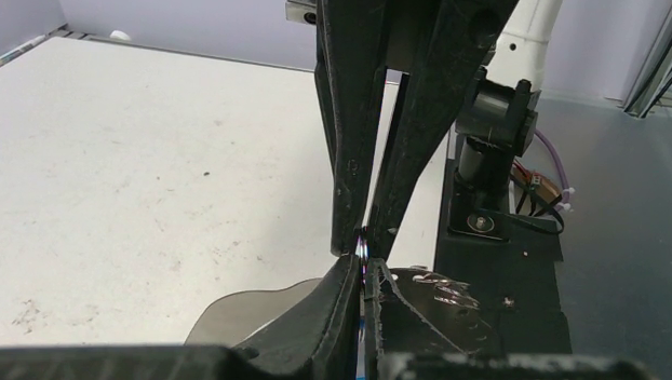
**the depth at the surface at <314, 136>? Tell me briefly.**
25.8 inches.

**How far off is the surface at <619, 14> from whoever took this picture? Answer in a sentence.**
Its depth is about 26.7 inches.

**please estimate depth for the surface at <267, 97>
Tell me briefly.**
Around 29.0 inches.

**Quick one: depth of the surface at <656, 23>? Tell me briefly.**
Estimated at 25.9 inches.

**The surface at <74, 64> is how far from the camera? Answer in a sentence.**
The surface at <74, 64> sits about 31.7 inches away.

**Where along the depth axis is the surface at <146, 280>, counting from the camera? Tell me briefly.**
Roughly 18.3 inches from the viewpoint.

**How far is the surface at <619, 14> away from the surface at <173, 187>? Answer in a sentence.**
The distance is about 26.8 inches.

